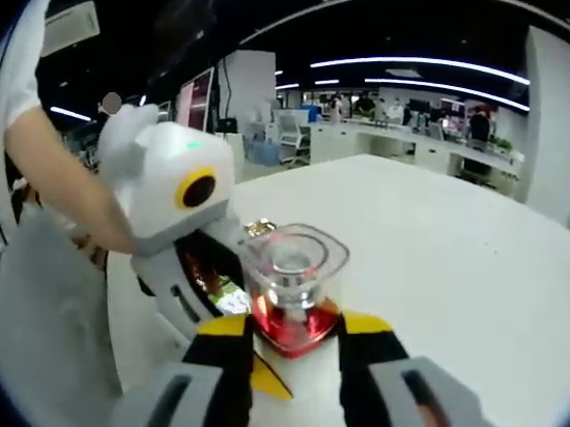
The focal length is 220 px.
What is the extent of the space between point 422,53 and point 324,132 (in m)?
3.153

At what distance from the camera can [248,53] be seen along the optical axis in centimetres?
383.7

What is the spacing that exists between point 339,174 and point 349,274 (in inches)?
19.99

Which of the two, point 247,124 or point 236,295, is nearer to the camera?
point 236,295

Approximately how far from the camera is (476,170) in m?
2.076

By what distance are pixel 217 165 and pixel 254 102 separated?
487.9 centimetres

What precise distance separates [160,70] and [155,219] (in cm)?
84.8

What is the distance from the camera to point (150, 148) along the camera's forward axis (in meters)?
0.091

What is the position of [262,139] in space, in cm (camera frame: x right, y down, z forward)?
(-42.5, -138.2, 389.0)

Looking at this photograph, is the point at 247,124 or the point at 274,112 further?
the point at 247,124

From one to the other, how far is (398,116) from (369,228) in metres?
5.036

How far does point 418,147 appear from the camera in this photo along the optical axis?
6.123 feet

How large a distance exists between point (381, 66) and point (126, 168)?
5.982 metres

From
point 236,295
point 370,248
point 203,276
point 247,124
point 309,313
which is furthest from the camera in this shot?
point 247,124

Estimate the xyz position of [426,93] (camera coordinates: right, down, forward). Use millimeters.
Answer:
(3414, -2977, 3896)

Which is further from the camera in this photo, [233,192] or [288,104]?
[288,104]

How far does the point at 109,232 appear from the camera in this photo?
0.110 m

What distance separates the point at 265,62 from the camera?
13.486 feet

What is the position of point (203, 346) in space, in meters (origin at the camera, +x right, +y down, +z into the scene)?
(-0.033, 0.053, 0.071)

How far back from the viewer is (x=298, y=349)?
8.7 centimetres

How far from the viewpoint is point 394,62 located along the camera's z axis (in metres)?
3.855

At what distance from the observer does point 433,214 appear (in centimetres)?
45.0

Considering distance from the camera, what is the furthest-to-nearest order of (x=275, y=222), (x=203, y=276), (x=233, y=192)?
(x=233, y=192) > (x=275, y=222) > (x=203, y=276)
